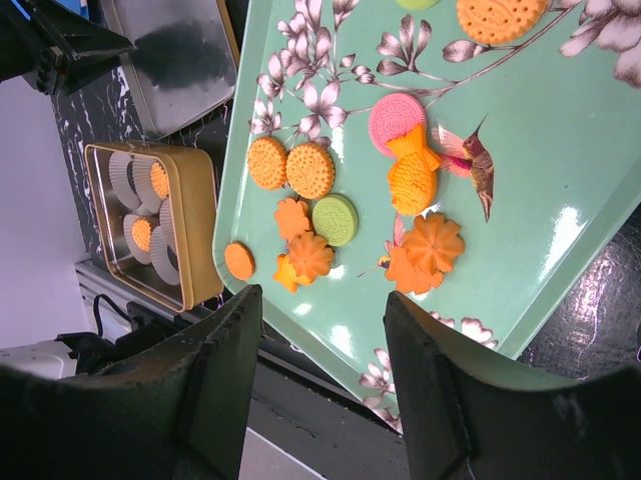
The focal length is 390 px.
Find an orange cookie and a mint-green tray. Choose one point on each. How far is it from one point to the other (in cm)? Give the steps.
Orange cookie: pixel (267, 155), depth: about 35.6 cm
Mint-green tray: pixel (559, 130), depth: about 22.7 cm
Offset across the image: about 18.9 cm
Depth offset = 35.6 - 22.7 = 12.9 cm
Distance = sqrt(offset across the image^2 + depth offset^2) = sqrt(18.9^2 + 12.9^2) = 22.9 cm
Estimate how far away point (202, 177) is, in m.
0.420
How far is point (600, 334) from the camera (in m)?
0.249
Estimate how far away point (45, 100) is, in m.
0.665
